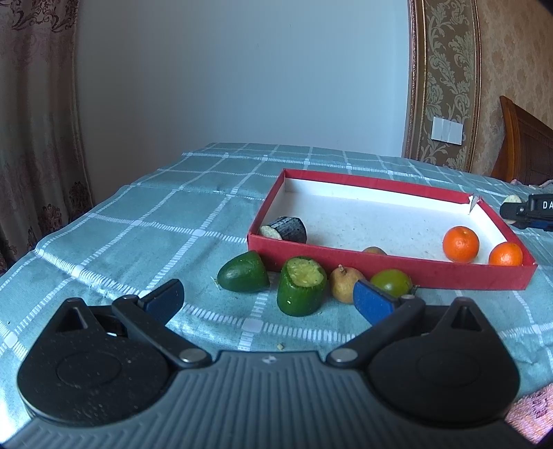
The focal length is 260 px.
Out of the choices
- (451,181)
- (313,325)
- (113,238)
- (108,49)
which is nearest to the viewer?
(313,325)

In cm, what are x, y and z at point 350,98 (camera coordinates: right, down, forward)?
(28.6, -41.9, 79.5)

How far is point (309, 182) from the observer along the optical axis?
0.365 meters

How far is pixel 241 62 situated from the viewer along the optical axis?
0.739m

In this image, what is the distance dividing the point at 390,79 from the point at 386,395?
98.2 centimetres

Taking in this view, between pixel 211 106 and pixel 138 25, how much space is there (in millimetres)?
445

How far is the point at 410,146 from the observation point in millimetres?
803

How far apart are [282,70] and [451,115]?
0.673m

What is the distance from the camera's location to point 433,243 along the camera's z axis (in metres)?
0.258

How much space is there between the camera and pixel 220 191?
0.378 metres

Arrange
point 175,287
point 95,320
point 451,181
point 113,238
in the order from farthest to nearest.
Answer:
point 451,181, point 113,238, point 175,287, point 95,320

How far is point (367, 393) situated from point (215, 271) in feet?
0.613

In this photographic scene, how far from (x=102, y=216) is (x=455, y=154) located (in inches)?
45.57

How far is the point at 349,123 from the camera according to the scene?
83.6cm

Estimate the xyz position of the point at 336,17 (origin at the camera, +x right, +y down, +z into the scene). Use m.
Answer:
(0.230, -0.687, 0.656)

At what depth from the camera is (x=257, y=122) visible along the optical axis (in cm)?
83.4

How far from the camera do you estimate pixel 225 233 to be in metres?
0.275

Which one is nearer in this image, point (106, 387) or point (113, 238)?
point (106, 387)

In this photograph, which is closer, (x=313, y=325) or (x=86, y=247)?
(x=313, y=325)

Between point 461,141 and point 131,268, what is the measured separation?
1.157 metres

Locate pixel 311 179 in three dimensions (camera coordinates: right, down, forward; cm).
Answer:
(6.2, -5.6, 36.4)

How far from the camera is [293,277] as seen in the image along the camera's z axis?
0.173m

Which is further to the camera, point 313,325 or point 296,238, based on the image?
point 296,238
